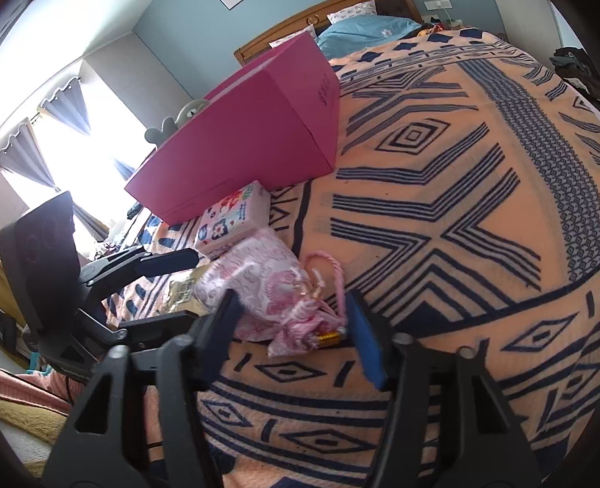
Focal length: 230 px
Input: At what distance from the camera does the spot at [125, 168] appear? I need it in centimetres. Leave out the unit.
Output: 191.6
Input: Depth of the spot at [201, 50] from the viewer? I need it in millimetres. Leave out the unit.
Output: 1745
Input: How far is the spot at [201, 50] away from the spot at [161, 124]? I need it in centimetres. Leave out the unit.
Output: 98.2
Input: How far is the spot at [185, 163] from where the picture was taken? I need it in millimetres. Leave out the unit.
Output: 206
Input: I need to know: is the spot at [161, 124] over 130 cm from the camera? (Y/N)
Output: Y
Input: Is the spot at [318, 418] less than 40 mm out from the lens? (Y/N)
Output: N
